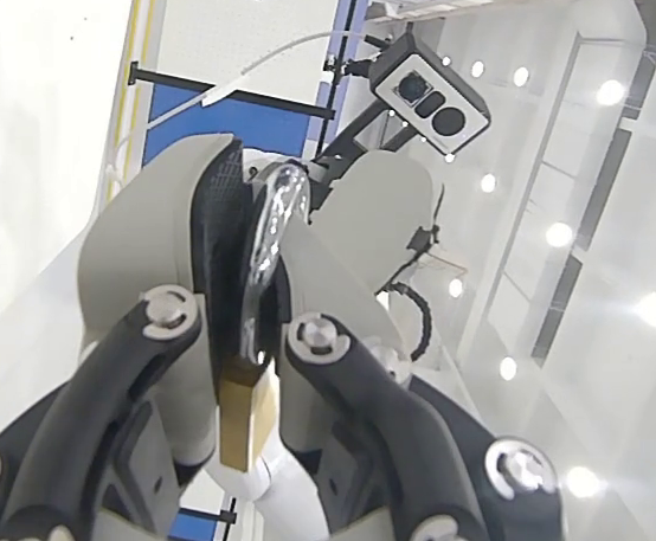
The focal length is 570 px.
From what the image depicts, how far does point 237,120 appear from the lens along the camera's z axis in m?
3.318

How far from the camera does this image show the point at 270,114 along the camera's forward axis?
3301 millimetres

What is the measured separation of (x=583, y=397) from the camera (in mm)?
9206

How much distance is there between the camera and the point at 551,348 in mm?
9721

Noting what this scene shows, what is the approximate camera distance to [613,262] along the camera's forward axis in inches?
373.64

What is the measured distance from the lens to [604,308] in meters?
9.103

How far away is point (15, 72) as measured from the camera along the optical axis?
1.280ft

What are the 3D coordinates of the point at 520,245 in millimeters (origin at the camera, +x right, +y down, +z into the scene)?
(3351, -458, 10360)

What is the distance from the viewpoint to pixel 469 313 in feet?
35.240

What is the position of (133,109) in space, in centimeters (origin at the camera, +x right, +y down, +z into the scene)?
(-118.6, -97.8, 327.6)

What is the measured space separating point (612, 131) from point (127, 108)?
8.703 m

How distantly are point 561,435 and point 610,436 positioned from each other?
2.209 ft

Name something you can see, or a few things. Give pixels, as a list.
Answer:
- padlock [240,413]
